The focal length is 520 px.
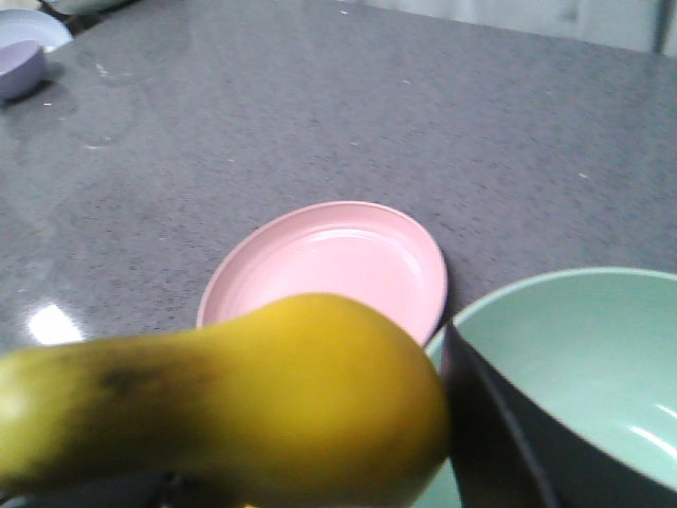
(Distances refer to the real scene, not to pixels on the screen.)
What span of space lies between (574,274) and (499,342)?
55 mm

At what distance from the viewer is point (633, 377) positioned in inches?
11.73

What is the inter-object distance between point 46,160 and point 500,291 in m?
0.65

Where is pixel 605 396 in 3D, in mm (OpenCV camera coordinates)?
(157, 90, 305)

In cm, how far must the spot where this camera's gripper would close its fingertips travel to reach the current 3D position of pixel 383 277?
31.4

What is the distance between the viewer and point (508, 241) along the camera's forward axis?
1.399ft

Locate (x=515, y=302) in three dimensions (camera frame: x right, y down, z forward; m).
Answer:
(0.098, 0.033, 0.286)

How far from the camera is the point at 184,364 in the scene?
69 mm

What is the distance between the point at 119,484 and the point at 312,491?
0.083 feet

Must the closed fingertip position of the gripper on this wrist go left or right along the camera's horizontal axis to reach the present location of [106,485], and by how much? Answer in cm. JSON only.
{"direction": "left", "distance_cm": 3.0}

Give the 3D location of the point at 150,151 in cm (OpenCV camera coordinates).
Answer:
(-23.2, -11.3, 65.9)

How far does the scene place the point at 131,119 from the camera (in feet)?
2.38

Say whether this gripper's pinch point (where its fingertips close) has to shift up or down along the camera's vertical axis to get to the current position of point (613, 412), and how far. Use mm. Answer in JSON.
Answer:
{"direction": "down", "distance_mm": 66}

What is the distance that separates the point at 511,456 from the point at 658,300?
247 millimetres

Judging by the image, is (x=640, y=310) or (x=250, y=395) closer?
(x=250, y=395)

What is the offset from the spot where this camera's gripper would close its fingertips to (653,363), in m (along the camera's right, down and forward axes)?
(0.172, 0.035, 0.174)

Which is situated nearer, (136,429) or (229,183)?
(136,429)

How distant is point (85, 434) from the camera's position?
2.33 inches

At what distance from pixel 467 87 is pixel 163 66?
0.49 meters

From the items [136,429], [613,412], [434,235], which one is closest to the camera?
[136,429]

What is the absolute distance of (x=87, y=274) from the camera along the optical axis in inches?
20.86

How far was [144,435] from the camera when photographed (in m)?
0.06

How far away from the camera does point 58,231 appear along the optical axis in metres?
0.59

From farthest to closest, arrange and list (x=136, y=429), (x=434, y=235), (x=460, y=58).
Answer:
(x=460, y=58) → (x=434, y=235) → (x=136, y=429)

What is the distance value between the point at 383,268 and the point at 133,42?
28.26 inches

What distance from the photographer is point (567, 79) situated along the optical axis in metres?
0.55
